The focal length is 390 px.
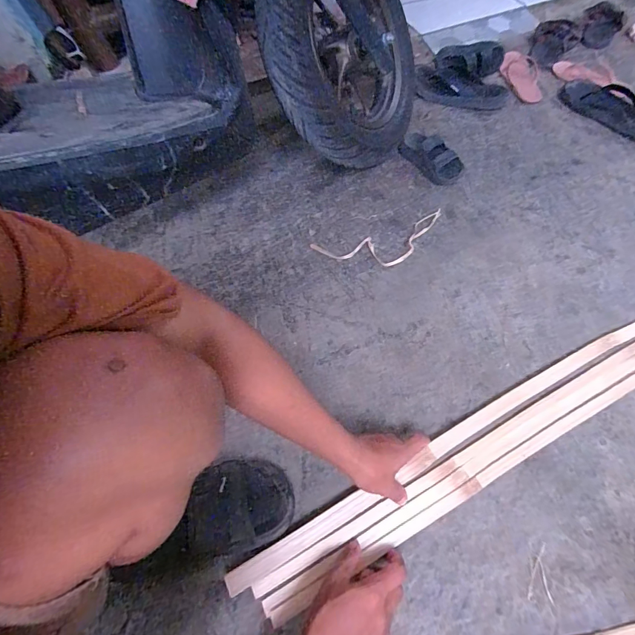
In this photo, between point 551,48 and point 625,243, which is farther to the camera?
point 551,48

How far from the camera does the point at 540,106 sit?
980 mm

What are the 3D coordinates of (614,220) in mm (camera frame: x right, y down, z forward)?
(658, -215, 761)

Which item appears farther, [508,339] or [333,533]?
[508,339]

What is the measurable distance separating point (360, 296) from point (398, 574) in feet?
1.46

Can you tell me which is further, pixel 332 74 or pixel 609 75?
pixel 609 75

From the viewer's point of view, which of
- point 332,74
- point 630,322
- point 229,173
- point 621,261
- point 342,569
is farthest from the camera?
point 229,173

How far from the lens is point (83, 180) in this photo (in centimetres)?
58.5

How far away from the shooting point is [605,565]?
1.630 feet

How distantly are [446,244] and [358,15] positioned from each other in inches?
22.49

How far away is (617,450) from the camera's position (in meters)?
0.56

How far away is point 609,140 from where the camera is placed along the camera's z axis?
0.88 meters

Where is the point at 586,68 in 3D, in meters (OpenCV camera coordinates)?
(0.821, -0.762, 1.016)

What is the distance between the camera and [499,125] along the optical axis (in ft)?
3.17

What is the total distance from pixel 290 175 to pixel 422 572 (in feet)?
2.78

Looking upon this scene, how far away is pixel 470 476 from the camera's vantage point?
0.57 m

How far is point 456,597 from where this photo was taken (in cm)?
51.4

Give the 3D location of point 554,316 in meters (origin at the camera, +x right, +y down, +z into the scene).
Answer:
(0.449, -0.004, 0.681)

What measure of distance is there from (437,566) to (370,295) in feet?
1.45

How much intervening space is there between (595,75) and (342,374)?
1174 mm

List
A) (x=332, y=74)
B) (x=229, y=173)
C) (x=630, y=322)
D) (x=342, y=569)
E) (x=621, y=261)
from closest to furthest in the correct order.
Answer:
(x=342, y=569) → (x=630, y=322) → (x=621, y=261) → (x=332, y=74) → (x=229, y=173)

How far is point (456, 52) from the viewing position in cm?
102.2

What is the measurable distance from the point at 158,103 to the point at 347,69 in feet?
1.41
